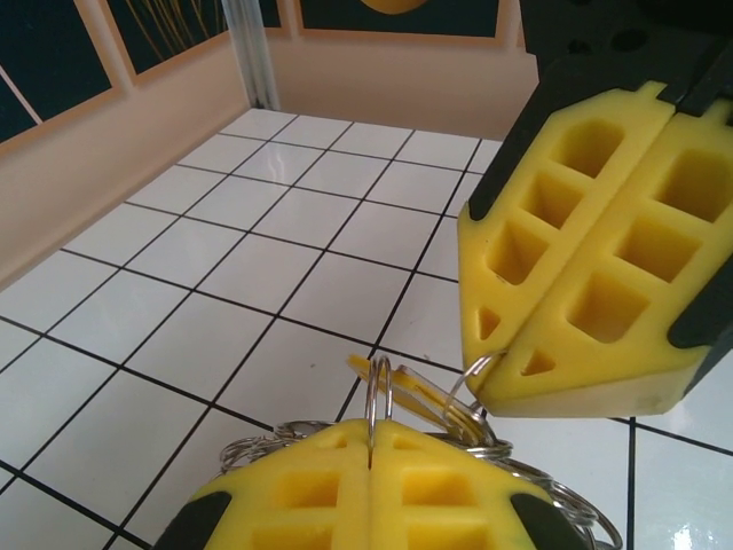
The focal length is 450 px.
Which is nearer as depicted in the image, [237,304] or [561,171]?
[561,171]

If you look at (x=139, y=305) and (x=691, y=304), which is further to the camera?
(x=139, y=305)

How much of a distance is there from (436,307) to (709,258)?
349mm

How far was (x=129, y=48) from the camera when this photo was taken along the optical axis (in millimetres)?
591

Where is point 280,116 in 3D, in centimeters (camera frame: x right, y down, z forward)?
(-13.9, -26.5, 74.4)

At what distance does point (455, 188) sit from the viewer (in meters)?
0.557

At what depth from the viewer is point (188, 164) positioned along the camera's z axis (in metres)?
0.648

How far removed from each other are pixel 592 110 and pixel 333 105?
0.768 meters

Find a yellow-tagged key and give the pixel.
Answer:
[412, 395]

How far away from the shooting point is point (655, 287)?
7.3 centimetres

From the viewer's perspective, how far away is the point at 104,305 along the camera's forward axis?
17.67 inches

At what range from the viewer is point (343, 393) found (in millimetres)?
358

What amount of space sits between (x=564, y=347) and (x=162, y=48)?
2.380 ft

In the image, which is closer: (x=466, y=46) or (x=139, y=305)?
(x=139, y=305)

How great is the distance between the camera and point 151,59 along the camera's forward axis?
2.048 ft

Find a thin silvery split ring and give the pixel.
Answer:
(381, 392)

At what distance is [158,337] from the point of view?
0.414 m

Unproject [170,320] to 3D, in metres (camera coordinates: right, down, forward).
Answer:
(-0.184, 0.040, 0.428)

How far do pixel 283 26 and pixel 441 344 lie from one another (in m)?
0.624
